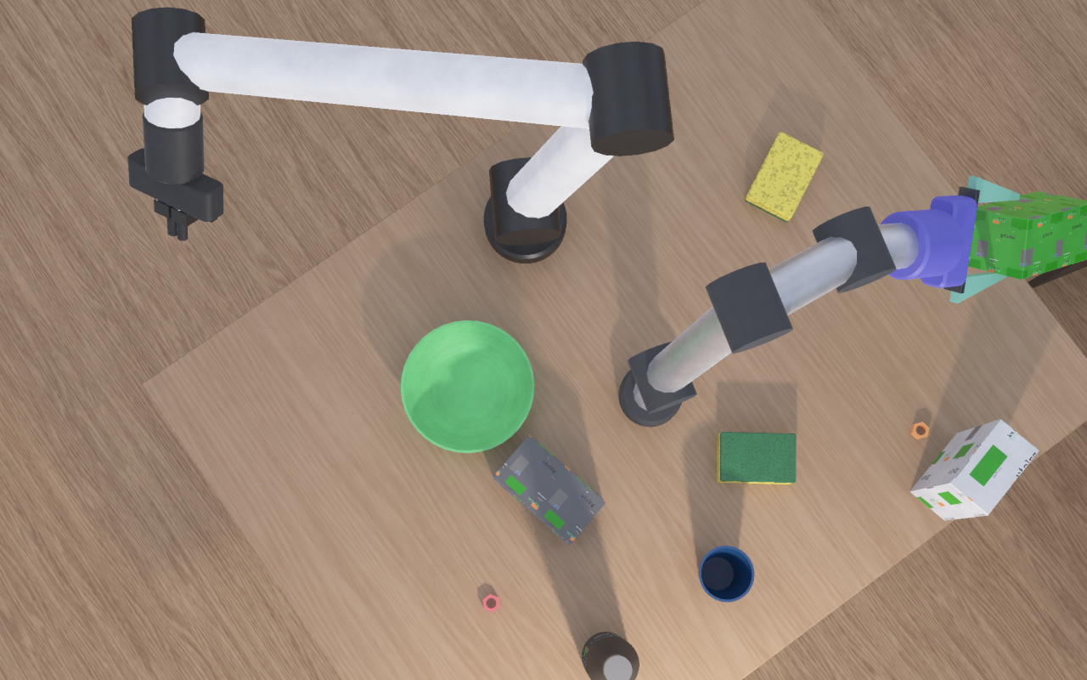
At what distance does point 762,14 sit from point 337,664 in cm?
100.1

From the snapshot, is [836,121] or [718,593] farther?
[836,121]

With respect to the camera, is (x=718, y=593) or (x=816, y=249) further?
(x=718, y=593)

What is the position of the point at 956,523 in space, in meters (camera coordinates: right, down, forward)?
(0.785, 0.348, 2.590)

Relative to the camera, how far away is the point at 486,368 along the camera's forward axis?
1724 millimetres

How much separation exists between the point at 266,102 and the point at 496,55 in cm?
46.9

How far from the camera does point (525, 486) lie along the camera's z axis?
1.632m

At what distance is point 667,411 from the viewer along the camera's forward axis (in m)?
1.686

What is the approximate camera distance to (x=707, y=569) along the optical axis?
168.5cm

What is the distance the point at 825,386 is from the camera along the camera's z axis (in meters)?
1.729

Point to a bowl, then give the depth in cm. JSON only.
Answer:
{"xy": [467, 386], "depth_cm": 172.0}

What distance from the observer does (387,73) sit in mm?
1383

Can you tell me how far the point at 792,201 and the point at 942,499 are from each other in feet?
1.367

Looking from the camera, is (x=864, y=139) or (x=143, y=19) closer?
(x=143, y=19)

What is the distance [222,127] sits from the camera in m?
2.706

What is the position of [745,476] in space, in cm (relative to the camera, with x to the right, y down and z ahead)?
(24.8, 16.8, 167.5)

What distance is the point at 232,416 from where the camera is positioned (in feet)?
5.627

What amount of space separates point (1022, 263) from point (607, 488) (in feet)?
1.859
